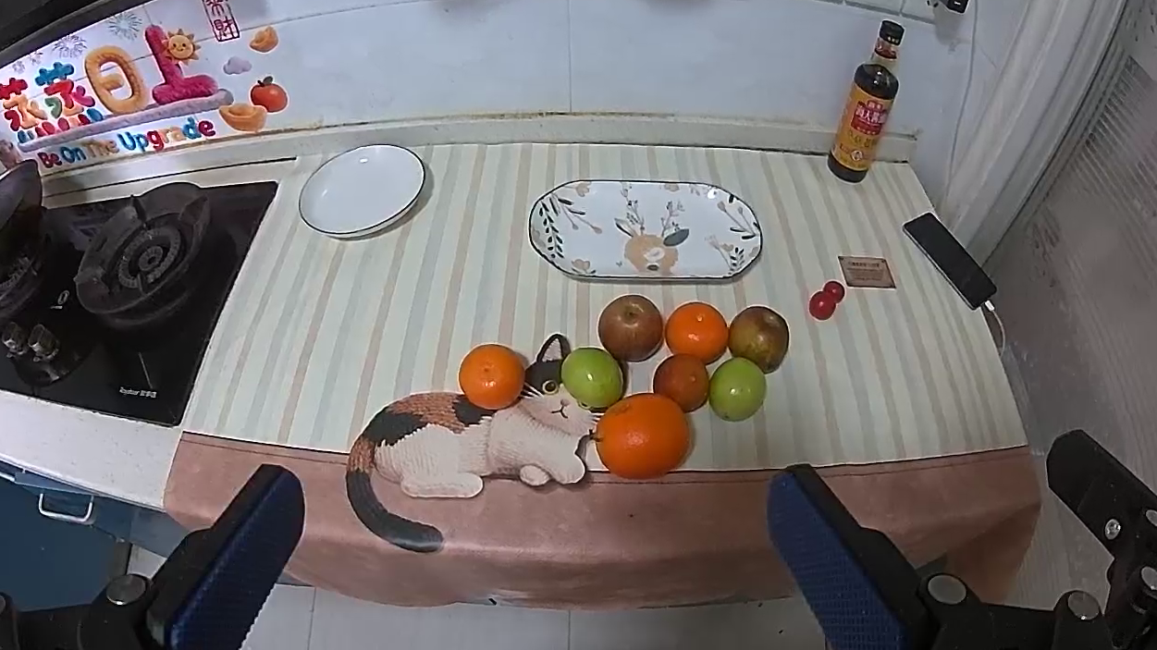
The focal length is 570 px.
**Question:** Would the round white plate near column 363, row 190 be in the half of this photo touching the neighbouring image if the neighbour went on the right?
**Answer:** no

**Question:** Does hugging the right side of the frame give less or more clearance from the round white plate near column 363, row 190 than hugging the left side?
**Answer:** more

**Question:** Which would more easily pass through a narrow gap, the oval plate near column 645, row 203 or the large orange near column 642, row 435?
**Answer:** the large orange

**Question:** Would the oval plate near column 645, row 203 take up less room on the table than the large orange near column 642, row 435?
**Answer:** no

